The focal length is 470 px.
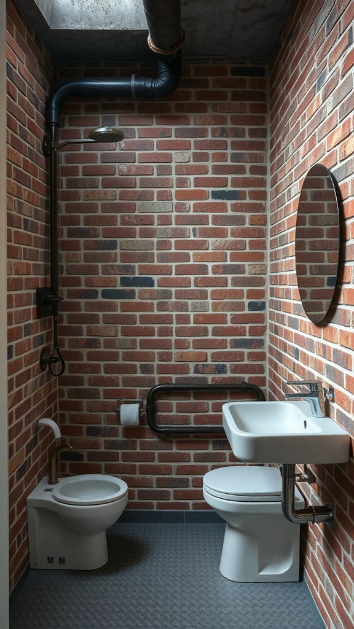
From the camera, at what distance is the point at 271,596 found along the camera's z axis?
2113 mm

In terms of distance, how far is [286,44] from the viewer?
2.35 metres

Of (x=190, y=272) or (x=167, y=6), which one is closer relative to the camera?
(x=167, y=6)

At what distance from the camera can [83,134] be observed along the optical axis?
2.79 meters

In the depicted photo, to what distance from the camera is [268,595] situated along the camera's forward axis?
2119mm

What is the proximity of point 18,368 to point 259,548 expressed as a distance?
141 cm

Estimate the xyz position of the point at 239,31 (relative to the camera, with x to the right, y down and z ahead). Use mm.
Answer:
(327, -1471, 2439)

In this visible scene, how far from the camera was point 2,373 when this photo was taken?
1421 millimetres

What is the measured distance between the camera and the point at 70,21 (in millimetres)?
2387

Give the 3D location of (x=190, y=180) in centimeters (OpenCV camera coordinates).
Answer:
(8, -79, 277)

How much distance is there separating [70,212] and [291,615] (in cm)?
233

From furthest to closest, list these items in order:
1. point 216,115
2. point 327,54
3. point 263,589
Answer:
point 216,115, point 263,589, point 327,54

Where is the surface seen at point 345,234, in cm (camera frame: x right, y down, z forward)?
(55, -26, 155)

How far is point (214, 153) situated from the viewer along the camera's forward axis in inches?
109

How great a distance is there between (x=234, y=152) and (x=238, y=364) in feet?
4.14

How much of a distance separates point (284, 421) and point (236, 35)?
6.55 feet

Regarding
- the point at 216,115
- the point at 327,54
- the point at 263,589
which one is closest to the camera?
the point at 327,54

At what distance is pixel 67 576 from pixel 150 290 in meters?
1.55

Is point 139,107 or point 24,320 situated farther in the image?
point 139,107

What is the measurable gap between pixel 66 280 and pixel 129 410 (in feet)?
2.81

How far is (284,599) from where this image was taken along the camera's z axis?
6.87 feet

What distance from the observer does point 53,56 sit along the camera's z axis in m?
2.71
